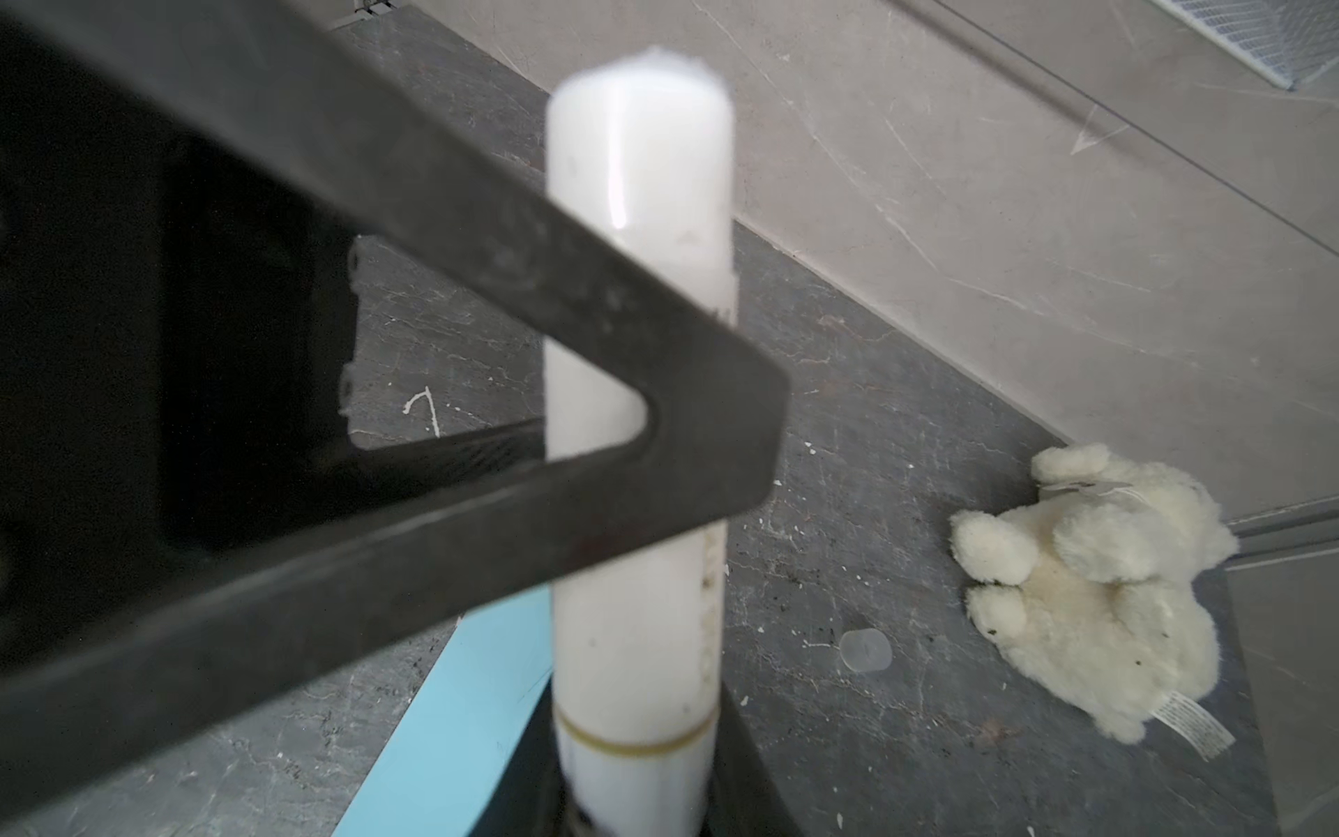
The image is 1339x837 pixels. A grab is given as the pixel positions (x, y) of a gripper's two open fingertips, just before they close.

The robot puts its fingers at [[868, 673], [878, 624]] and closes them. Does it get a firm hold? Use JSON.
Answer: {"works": true}

